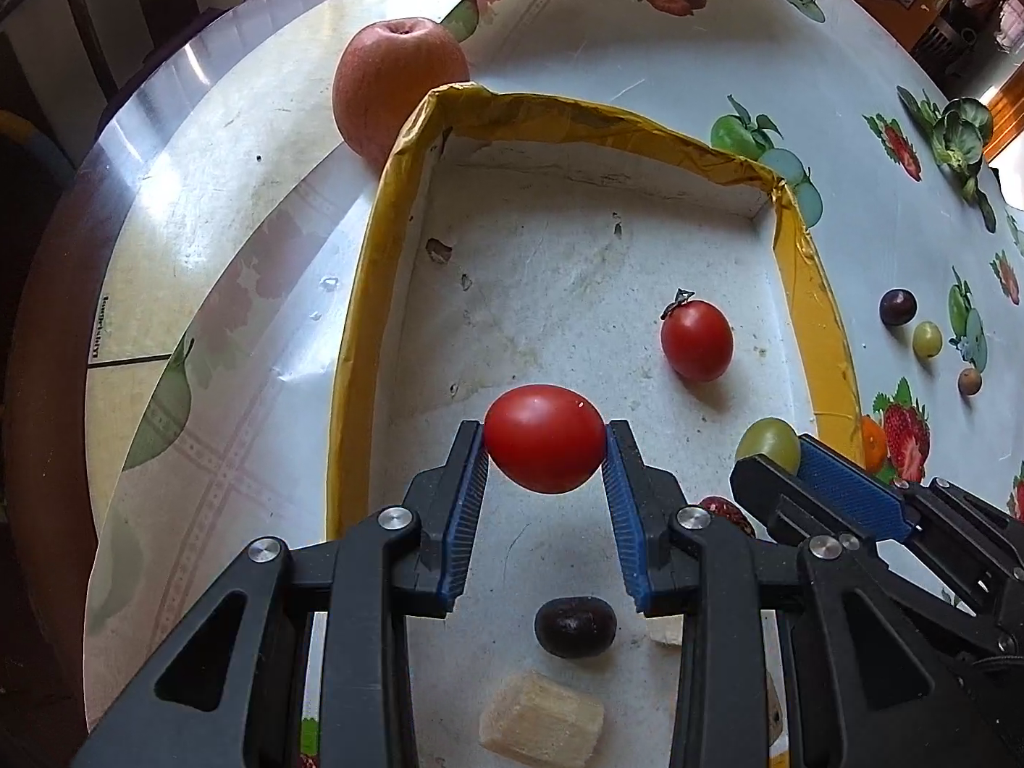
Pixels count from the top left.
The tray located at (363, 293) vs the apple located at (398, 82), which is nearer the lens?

tray

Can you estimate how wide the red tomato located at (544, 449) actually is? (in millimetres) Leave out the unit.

31

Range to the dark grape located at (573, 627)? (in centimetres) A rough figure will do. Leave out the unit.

12

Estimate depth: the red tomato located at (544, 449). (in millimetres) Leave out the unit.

105

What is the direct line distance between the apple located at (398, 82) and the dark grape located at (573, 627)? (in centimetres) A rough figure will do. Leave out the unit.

22

